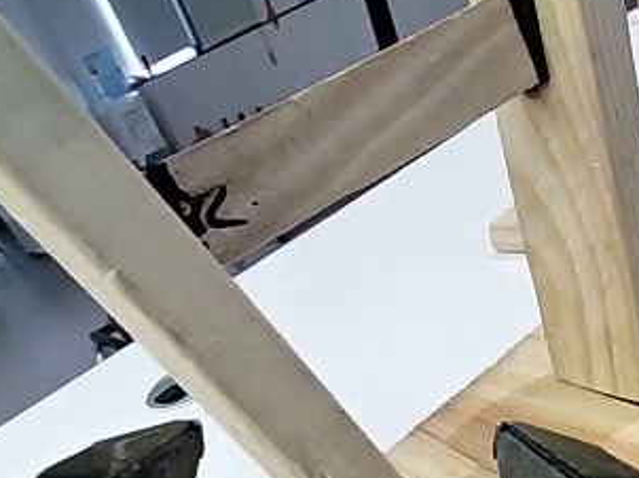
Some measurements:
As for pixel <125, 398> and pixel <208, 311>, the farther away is pixel <125, 398>.
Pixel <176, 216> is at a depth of 5.0 inches.
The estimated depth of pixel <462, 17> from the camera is 6.8 inches.
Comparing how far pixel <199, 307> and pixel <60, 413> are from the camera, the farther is pixel <60, 413>.
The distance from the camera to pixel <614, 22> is 7.1 inches.
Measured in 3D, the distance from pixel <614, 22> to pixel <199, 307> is 5.2 inches.
